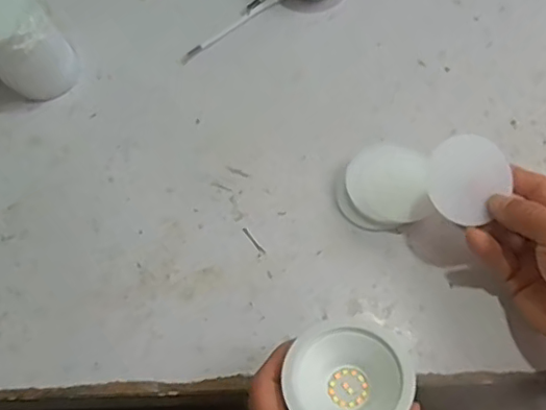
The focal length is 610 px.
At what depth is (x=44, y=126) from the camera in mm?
507

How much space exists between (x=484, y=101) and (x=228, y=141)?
0.676 feet

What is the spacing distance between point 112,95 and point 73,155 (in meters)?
0.061

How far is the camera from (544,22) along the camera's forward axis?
20.56 inches

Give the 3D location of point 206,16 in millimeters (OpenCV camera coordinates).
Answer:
(-57, -164, 544)

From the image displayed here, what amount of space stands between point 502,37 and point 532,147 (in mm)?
108

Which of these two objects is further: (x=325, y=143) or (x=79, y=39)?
(x=79, y=39)

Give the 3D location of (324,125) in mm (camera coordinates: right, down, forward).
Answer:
(41, -63, 491)

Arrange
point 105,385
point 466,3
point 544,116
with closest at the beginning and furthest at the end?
point 105,385, point 544,116, point 466,3

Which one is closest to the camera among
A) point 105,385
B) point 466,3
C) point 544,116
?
point 105,385

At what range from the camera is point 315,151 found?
47.9 centimetres

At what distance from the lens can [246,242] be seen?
1.479 feet

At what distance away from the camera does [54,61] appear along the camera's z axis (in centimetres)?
51.0

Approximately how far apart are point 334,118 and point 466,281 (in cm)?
16.4

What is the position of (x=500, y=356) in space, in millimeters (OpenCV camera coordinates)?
(153, 101, 404)

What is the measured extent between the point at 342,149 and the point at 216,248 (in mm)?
125

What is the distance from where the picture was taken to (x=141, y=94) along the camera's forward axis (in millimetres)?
516

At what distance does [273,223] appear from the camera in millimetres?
455

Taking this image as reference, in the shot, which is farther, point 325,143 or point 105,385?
point 325,143

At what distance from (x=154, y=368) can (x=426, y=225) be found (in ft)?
0.710

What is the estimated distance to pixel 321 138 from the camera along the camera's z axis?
0.485 meters

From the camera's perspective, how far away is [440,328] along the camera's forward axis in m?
0.416

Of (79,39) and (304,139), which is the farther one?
(79,39)
